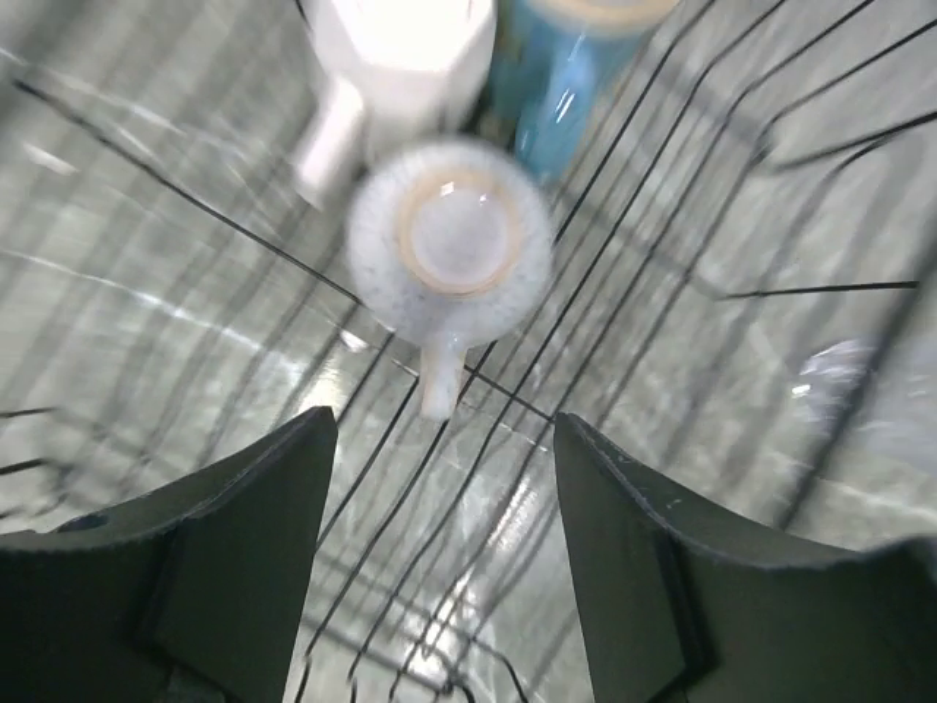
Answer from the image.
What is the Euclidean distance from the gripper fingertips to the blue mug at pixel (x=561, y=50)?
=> 17.3cm
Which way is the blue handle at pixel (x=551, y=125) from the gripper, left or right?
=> right
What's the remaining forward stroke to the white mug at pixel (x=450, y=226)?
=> 11.2cm
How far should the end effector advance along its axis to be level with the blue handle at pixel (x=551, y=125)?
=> 14.9cm
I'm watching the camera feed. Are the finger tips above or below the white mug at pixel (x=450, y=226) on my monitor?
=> below
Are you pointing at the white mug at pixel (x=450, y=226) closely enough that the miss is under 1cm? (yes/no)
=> no
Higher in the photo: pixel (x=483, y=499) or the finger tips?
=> the finger tips
